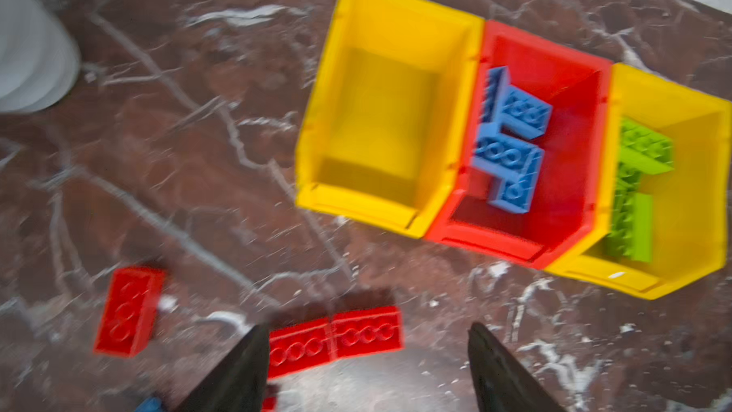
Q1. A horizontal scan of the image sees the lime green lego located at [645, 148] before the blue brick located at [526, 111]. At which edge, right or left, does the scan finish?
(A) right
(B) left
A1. B

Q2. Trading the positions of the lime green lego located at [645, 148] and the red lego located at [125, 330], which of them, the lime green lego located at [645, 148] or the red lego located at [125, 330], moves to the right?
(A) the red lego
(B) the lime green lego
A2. A

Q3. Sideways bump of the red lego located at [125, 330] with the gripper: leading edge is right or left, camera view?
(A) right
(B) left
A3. B

